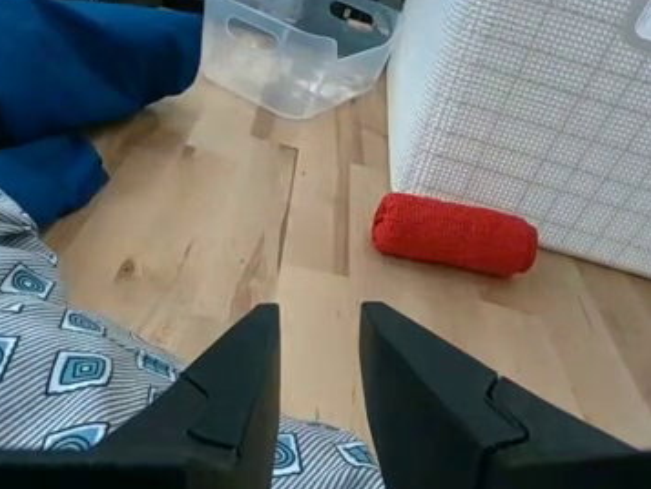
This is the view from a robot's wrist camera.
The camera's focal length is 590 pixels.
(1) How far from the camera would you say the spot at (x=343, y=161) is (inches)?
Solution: 19.4 inches
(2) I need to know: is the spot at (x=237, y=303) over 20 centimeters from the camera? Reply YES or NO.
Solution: YES
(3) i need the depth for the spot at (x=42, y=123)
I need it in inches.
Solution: 13.6 inches
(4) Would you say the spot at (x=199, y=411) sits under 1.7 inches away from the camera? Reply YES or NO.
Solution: NO
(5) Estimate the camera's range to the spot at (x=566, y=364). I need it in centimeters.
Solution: 36.3 centimeters
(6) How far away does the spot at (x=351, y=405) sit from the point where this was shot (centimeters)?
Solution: 29.2 centimeters
